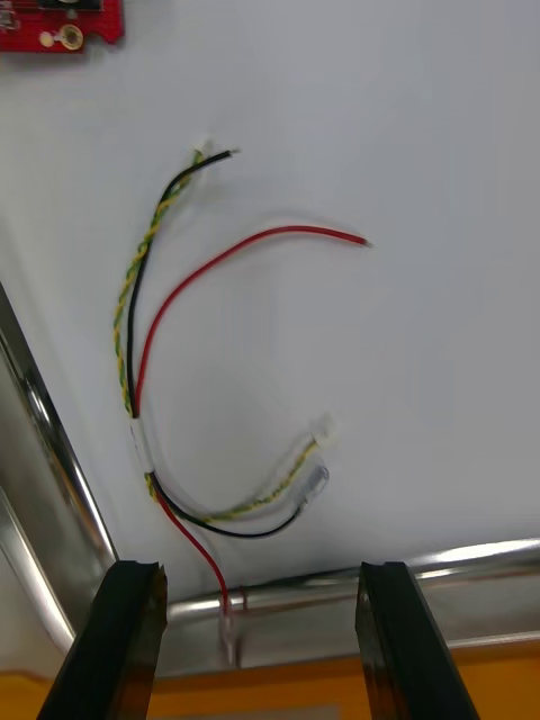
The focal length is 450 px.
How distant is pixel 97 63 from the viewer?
0.130m

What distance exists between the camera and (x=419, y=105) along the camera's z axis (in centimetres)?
12.9

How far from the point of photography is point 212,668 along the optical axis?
17.4 centimetres

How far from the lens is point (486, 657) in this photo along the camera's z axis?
0.193 m

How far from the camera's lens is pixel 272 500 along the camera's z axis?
0.582ft

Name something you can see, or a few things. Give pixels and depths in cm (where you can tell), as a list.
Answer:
- board (55, 25): 12.3 cm
- cable (131, 338)

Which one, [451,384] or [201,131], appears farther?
[451,384]

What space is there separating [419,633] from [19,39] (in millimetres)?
178

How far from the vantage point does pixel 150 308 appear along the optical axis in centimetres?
15.4

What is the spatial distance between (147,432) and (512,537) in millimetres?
152

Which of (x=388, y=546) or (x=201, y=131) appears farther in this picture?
(x=388, y=546)

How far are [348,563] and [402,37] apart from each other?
187mm

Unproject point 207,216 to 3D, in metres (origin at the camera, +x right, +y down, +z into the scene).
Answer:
(-0.017, -0.046, 0.143)

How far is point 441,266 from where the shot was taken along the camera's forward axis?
0.144 m

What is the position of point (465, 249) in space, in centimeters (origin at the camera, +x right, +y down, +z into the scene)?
(6.6, -3.5, 14.2)

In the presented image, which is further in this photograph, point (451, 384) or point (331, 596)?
point (331, 596)

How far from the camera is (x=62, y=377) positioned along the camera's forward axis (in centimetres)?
16.5

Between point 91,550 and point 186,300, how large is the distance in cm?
11.2
